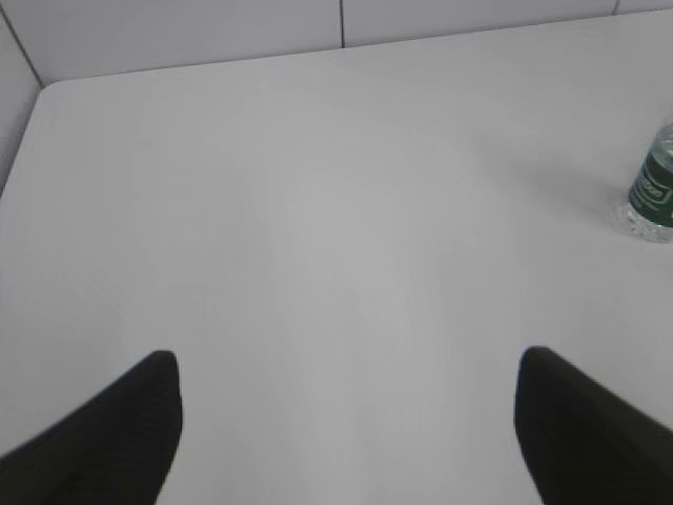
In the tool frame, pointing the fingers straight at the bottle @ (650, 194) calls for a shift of 0.25 m to the right and 0.05 m down.
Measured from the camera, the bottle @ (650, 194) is 0.43 m away.
